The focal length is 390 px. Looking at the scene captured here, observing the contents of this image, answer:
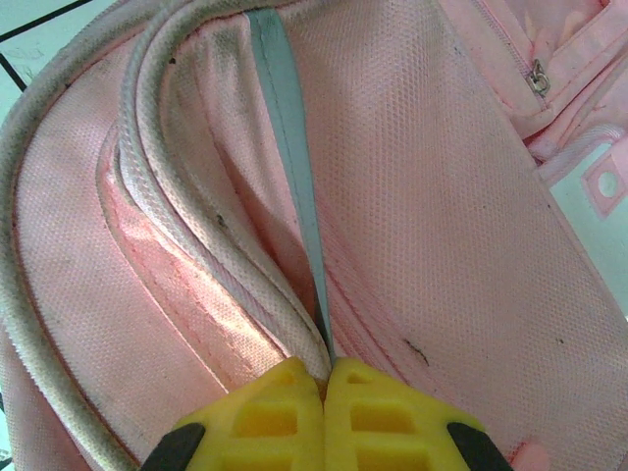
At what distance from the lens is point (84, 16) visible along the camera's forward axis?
237 mm

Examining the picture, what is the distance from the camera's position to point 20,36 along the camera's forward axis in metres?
0.229

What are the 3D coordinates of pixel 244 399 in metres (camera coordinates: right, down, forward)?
(-0.013, 0.030, 0.072)

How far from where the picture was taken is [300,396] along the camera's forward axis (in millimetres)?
72

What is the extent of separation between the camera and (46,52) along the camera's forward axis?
231mm

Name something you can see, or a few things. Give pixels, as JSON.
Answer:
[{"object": "thin pale teal strip", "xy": [287, 118]}, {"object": "small metal zipper slider", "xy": [537, 78]}]

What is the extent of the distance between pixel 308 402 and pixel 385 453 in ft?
0.056

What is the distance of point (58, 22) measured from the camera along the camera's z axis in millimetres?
234

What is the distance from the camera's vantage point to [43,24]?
0.233 metres

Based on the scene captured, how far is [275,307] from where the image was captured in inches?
3.42

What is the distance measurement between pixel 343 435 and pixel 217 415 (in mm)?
22

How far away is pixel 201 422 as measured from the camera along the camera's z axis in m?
0.065

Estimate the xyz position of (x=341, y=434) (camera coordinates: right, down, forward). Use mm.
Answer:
(4, 31, 61)
